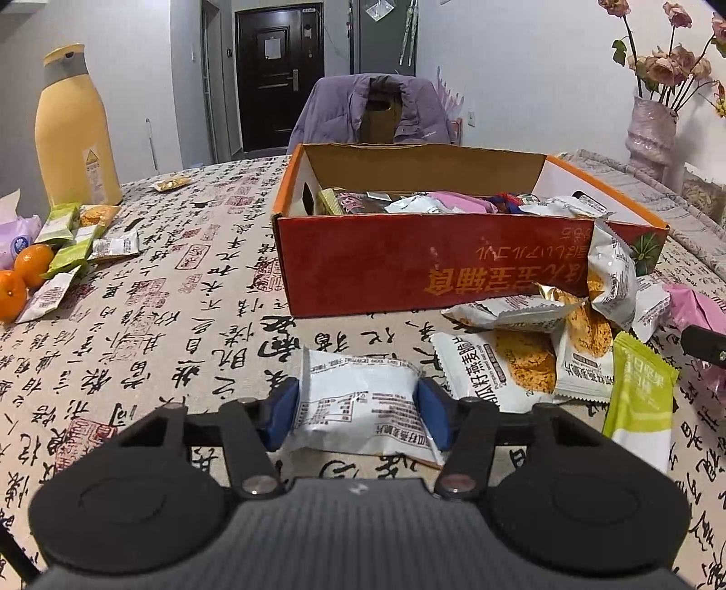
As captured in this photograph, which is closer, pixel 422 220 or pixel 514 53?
pixel 422 220

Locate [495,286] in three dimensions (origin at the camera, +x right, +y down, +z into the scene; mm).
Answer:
(90, -11, 216)

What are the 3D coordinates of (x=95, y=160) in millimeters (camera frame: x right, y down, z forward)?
(-411, -220, 371)

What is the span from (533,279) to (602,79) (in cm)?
106.7

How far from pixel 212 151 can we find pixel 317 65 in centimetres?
193.7

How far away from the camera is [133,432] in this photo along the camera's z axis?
0.072 m

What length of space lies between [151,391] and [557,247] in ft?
0.882

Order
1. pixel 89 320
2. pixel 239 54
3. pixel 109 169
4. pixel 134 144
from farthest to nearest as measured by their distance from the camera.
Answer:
pixel 239 54
pixel 134 144
pixel 109 169
pixel 89 320

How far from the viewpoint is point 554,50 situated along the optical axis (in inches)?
33.93

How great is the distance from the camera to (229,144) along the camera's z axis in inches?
140.38

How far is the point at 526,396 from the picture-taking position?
15.1 cm

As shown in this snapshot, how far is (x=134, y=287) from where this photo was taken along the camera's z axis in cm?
24.7

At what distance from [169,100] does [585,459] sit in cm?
284.6

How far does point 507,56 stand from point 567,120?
55.7 centimetres

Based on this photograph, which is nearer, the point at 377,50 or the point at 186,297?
the point at 186,297

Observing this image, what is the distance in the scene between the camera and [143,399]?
157 mm

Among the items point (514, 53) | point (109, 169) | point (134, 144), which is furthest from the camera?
point (134, 144)

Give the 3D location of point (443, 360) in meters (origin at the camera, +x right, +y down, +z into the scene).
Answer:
(0.044, 0.030, 0.175)

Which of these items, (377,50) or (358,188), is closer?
(358,188)

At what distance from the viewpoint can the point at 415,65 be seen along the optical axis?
2.421 meters

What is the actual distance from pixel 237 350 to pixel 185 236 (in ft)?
0.658

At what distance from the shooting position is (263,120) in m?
3.945

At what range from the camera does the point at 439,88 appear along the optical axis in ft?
6.745
